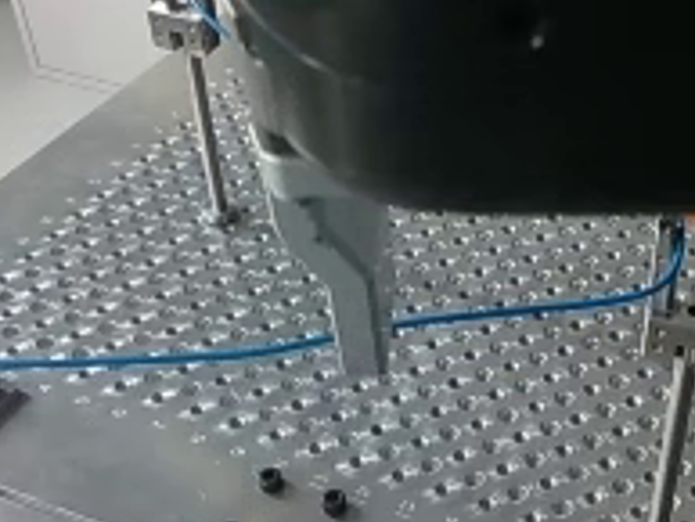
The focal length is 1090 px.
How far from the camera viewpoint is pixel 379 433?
0.49m

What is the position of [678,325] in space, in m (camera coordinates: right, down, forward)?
(0.108, 0.021, 0.347)

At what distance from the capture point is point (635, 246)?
22.70 inches

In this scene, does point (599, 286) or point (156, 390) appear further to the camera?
point (599, 286)

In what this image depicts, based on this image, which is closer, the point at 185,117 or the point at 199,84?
the point at 199,84

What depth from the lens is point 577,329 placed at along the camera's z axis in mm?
529

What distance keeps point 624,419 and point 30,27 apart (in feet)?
6.10

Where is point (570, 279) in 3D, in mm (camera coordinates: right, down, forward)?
(116, 9, 560)

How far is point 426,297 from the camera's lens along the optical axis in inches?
21.89

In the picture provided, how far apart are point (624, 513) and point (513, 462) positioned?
2.09 inches

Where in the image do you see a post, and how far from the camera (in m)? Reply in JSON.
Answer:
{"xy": [671, 347], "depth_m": 0.353}

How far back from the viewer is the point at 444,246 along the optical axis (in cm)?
58.7

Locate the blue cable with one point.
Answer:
(171,358)

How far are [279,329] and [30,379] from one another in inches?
4.49

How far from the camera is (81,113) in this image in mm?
2095

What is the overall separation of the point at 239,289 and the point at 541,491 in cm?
19.8

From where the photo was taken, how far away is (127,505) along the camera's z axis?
465 millimetres

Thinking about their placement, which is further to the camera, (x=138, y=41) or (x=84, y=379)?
(x=138, y=41)

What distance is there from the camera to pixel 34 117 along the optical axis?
6.826ft
